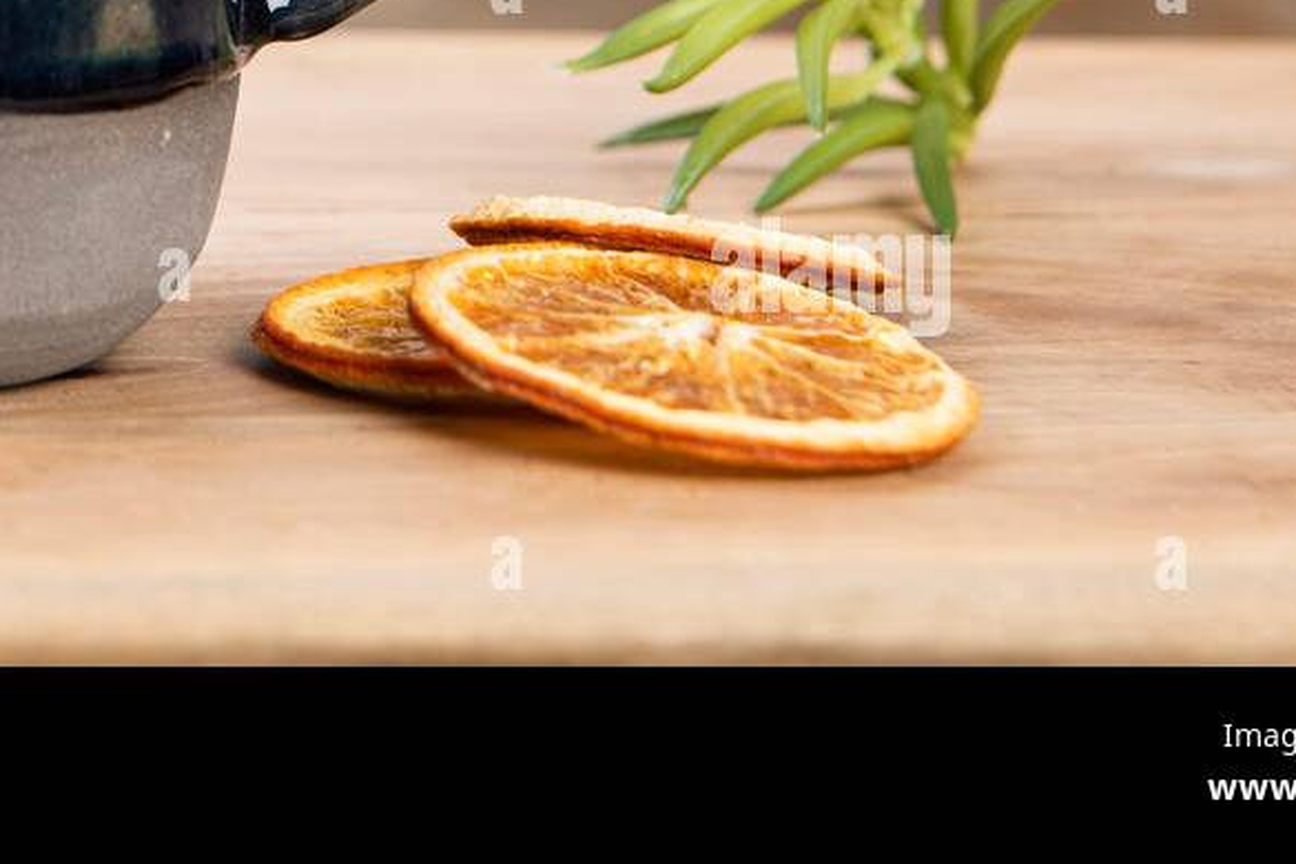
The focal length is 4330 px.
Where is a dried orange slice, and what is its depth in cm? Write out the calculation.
Location: (692, 355)
Opposite edges: (408, 291), (973, 419)
Size in the image = √((973 - 408)² + (419 - 291)²) = 579 px
True size ≈ 7.2 cm
Distance = focal length × true size / size in the image = 4330 × 7.2 / 579 = 53.8 cm
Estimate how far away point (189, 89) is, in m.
0.538
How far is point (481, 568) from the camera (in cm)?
49.0
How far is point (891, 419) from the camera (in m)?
0.521
